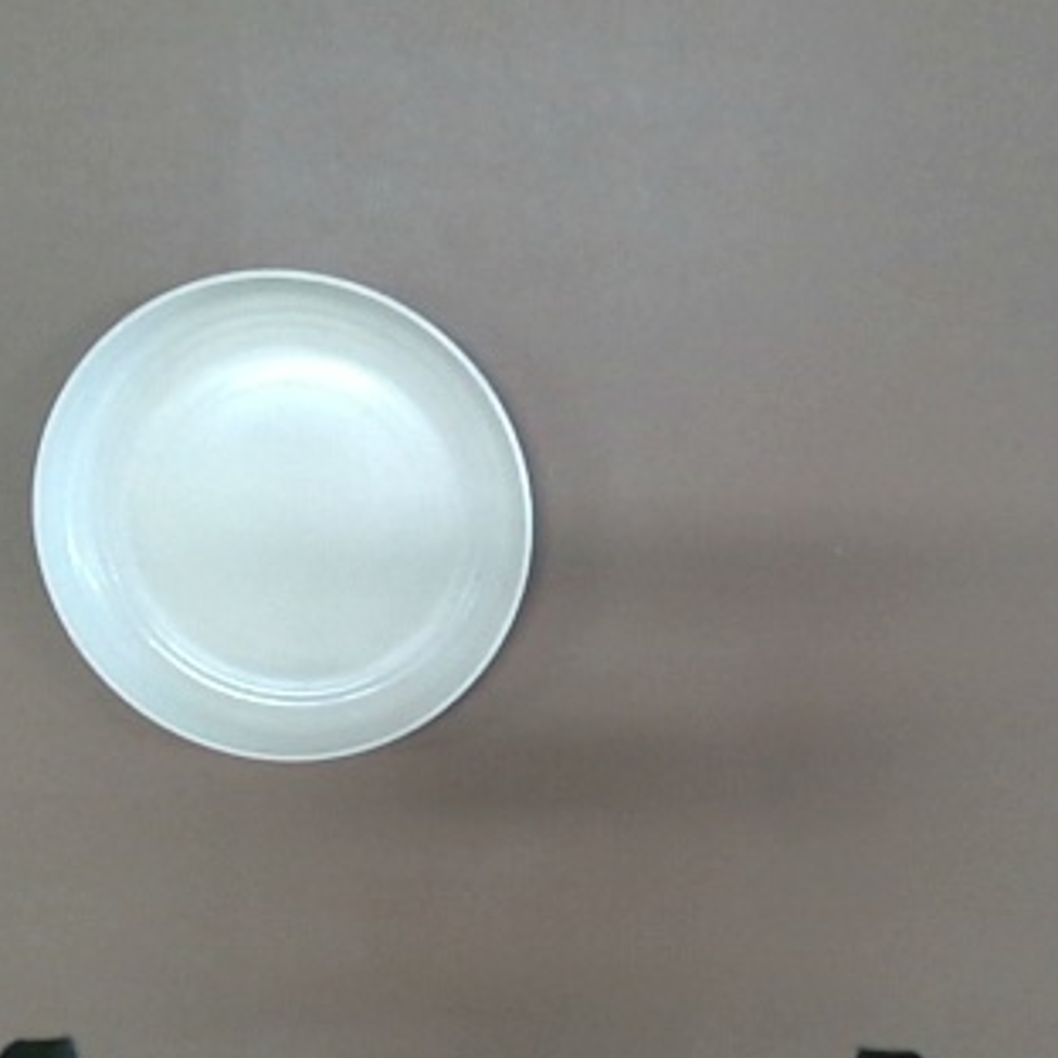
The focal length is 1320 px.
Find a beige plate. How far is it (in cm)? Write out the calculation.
Location: (286, 517)
Edge pixels: (32, 517), (534, 517)
Size in the image = 534 - 32 = 502 px
Actual size ~ 20.0 cm
Distance = focal length * actual size / size in the image = 1320 * 20.0 / 502 = 52.6 cm
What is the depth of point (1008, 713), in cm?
56.3
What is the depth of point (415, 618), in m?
0.549
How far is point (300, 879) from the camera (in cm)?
57.8
